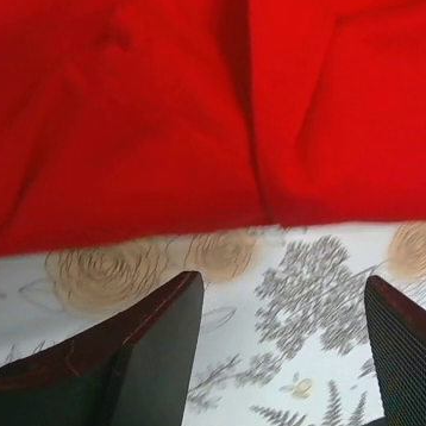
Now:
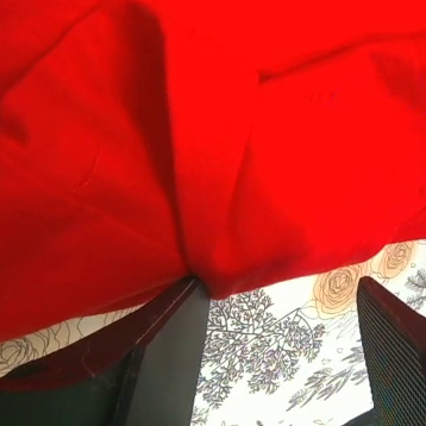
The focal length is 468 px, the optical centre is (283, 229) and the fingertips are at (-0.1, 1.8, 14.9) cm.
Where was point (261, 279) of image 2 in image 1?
[330, 213]
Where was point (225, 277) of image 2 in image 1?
[294, 206]
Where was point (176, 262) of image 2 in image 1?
[253, 181]
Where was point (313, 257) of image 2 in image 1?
[383, 200]
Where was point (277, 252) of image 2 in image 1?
[346, 189]
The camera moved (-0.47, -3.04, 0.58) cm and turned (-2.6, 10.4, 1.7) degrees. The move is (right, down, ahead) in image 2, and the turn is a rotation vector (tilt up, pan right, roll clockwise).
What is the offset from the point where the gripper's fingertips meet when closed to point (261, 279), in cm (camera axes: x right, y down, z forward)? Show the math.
Same point in image 1: (330, 213)
Lens distortion: small
With the camera's turn undone = (330, 213) rotated by (2.6, -10.4, -1.7) degrees = (244, 192)
Parallax in y = 192 - 279 = -87 px
Pixels from centre = 192 - 229 = -37 px
Depth = (focal length * move down - pixels from centre * move ahead) / parallax = (468 * (-3.04) - (-37) * 0.58) / (-87) = (-1422.72 - (-21.46)) / (-87) = -1401.26 / (-87) = 16.1 cm
Right of the camera = (x - centre x) * depth / focal length = (261 - 283) * 16.1 / 468 = -0.8 cm
Down from the camera = (y - centre y) * depth / focal length = (279 - 229) * 16.1 / 468 = 1.7 cm
From the fingertips = (right, down, depth) - fingertips = (-0.8, 1.7, 16.1) - (-0.1, 1.8, 14.9) = (-0.7, -0.1, 1.2) cm
Is that point where the fingertips would close? maybe
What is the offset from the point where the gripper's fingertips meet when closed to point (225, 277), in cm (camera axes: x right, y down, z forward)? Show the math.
Same point in image 1: (294, 206)
Lens distortion: small
With the camera's turn undone = (294, 206) rotated by (2.6, -10.4, -1.7) degrees = (207, 185)
Parallax in y = 185 - 277 = -92 px
Pixels from centre = 185 - 229 = -44 px
Depth = (focal length * move down - pixels from centre * move ahead) / parallax = (468 * (-3.04) - (-44) * 0.58) / (-92) = (-1422.72 - (-25.52)) / (-92) = -1397.2 / (-92) = 15.2 cm
Right of the camera = (x - centre x) * depth / focal length = (225 - 283) * 15.2 / 468 = -1.9 cm
Down from the camera = (y - centre y) * depth / focal length = (277 - 229) * 15.2 / 468 = 1.6 cm
From the fingertips = (right, down, depth) - fingertips = (-1.9, 1.6, 15.2) - (-0.1, 1.8, 14.9) = (-1.8, -0.2, 0.3) cm
Is that point where the fingertips would close? yes
